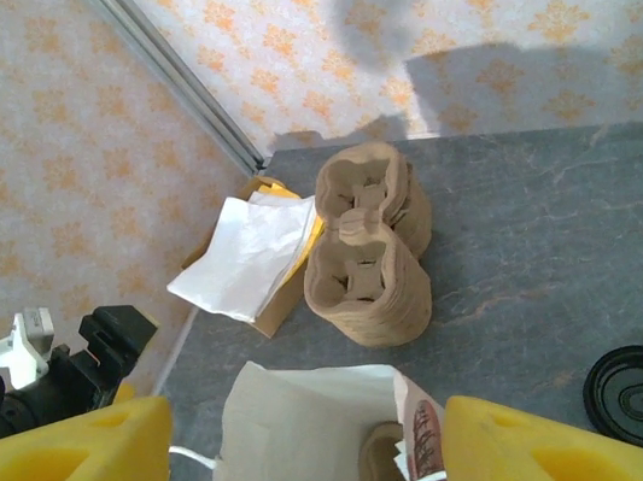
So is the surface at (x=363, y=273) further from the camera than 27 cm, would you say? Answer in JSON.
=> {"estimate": true}
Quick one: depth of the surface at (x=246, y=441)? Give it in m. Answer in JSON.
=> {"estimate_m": 0.327}
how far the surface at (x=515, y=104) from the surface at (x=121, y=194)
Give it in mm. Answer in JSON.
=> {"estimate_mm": 599}
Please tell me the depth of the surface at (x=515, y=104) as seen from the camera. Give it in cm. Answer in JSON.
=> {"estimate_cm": 63.9}
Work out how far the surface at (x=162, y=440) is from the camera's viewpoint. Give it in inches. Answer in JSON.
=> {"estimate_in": 3.4}
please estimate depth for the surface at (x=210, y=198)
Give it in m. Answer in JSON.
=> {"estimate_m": 0.894}
